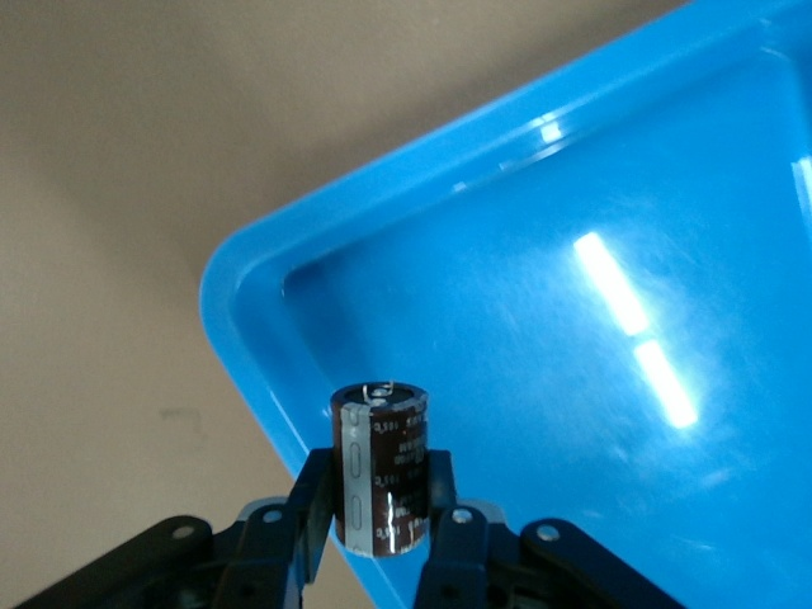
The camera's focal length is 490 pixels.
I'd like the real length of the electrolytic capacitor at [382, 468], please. Around 5.0 centimetres
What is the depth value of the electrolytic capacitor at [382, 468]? Around 13.8 centimetres
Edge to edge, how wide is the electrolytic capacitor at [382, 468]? Around 2.8 centimetres
